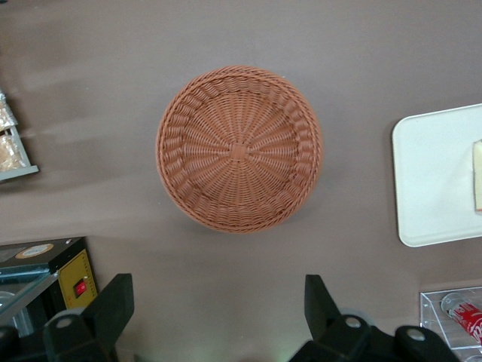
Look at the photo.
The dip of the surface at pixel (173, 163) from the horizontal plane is 56 deg.
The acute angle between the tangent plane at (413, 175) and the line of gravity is 90 deg.
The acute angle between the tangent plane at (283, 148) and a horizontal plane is 2 deg.
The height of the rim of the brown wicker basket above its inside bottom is 4.6 cm.
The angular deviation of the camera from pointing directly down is 12 deg.
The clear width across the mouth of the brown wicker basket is 27.6 cm.
